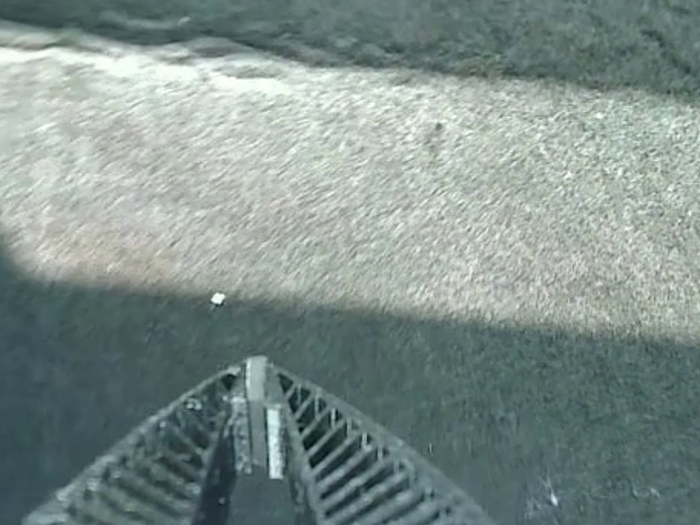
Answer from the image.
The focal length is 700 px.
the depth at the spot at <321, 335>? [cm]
approximately 23.3 cm
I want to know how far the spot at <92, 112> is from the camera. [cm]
approximately 21.8 cm
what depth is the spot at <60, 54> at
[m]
approximately 0.215 m
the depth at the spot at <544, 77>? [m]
approximately 0.222 m
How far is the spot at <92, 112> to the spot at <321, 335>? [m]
approximately 0.102 m
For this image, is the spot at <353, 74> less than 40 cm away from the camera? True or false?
true
